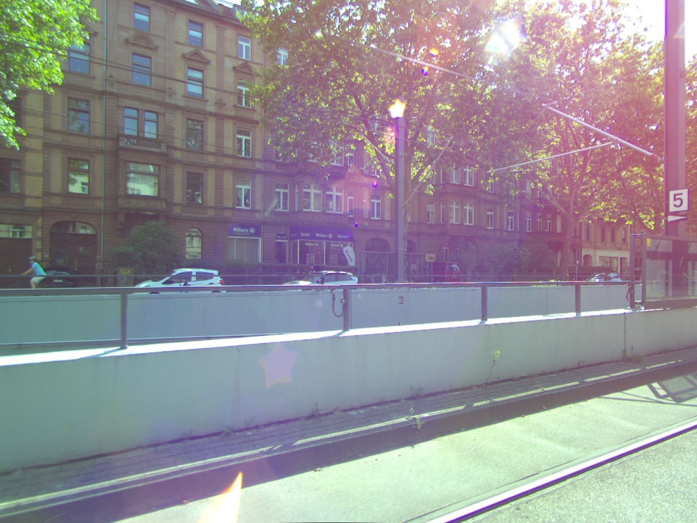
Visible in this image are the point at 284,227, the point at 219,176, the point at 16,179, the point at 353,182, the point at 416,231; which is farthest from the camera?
the point at 416,231

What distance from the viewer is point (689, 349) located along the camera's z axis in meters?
7.48

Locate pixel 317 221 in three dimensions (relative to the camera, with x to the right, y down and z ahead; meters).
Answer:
(-2.49, -3.05, 33.65)

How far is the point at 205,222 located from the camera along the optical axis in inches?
1205

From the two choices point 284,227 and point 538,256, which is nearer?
point 284,227

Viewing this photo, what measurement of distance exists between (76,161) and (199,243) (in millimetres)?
9774

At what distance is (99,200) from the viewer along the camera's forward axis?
27.0 metres

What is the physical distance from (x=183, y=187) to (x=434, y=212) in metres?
23.6

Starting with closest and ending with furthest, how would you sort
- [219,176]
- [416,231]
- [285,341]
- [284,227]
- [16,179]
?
[285,341] < [16,179] < [219,176] < [284,227] < [416,231]

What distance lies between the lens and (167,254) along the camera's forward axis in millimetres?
24508

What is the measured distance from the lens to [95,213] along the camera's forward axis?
88.2 feet

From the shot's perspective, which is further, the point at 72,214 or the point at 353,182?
the point at 353,182

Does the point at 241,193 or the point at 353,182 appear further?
the point at 353,182

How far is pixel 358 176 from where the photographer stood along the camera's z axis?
37.6m

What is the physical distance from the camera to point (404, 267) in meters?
15.1

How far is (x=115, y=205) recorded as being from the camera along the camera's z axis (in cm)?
2617

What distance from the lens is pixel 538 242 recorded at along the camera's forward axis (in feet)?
137

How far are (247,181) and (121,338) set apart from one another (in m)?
23.8

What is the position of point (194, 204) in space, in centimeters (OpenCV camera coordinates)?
(-1098, -391, 3019)

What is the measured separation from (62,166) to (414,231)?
1118 inches

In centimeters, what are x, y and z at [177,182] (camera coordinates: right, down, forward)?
(-1195, -529, 2955)

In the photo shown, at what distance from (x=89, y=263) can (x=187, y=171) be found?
31.9ft

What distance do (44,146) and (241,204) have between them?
41.2ft
